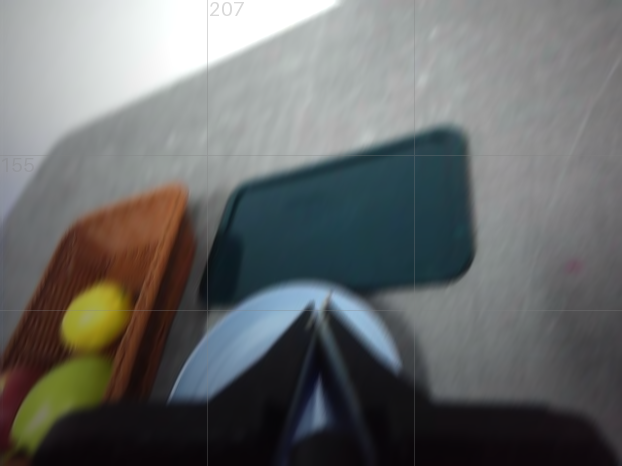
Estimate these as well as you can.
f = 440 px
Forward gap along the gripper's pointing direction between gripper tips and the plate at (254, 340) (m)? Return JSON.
{"answer_m": 0.21}
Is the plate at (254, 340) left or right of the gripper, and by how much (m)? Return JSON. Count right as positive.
{"right_m": -0.06}
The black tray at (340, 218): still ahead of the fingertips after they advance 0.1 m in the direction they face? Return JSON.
{"answer": true}
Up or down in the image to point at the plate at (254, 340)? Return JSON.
{"answer": "down"}
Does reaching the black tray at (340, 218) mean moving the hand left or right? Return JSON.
{"answer": "right"}
